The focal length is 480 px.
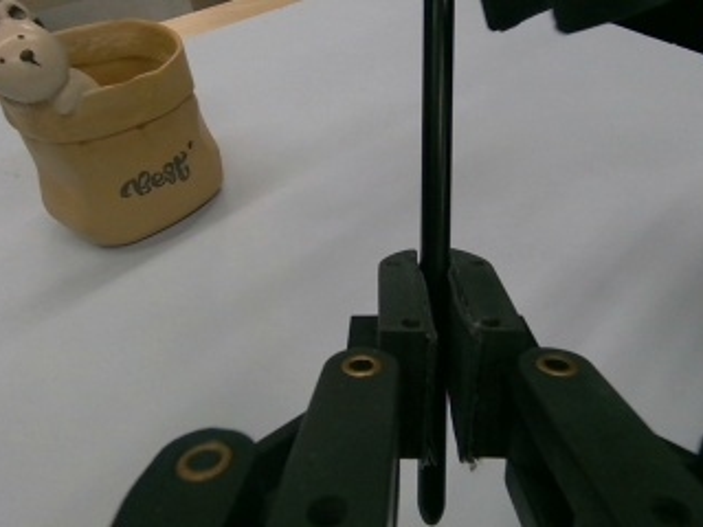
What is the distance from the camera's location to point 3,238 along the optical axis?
0.822 feet

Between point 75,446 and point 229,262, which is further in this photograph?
point 229,262

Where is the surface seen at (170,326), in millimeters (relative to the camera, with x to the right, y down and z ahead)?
(-77, 27, 210)

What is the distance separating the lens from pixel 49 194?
0.226m

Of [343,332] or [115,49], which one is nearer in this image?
[343,332]

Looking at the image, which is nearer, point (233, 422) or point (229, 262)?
point (233, 422)

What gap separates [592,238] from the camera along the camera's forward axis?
0.766 feet

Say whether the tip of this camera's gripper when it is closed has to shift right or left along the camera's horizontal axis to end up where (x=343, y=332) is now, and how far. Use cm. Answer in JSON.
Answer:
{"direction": "left", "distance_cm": 2.0}

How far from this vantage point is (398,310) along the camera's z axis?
7.8 cm

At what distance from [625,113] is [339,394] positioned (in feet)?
1.075

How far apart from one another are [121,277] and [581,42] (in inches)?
14.93

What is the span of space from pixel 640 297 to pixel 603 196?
70 millimetres

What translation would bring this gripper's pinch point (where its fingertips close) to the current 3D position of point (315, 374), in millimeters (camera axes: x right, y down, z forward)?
(-31, 37, 78)

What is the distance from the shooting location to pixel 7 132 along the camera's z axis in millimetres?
313

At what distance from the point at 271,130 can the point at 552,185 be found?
0.571 feet

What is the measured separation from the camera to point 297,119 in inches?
12.35

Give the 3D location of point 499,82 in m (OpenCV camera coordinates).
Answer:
(0.107, -0.131, 0.337)

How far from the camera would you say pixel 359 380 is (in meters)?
0.066

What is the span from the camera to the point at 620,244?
0.230 metres

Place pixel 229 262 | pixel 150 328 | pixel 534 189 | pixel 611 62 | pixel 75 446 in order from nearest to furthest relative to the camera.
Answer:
pixel 75 446 → pixel 150 328 → pixel 229 262 → pixel 534 189 → pixel 611 62

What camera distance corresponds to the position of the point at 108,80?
0.806 ft

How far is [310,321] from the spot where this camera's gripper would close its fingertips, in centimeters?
10.3

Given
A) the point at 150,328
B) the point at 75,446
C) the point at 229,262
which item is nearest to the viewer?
the point at 75,446

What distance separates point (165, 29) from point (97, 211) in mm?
89

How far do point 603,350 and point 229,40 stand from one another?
0.362m

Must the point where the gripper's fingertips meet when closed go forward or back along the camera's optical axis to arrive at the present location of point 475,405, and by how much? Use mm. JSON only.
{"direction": "back", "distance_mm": 39}

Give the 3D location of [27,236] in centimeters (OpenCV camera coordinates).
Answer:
(-16.3, -1.4, 25.1)
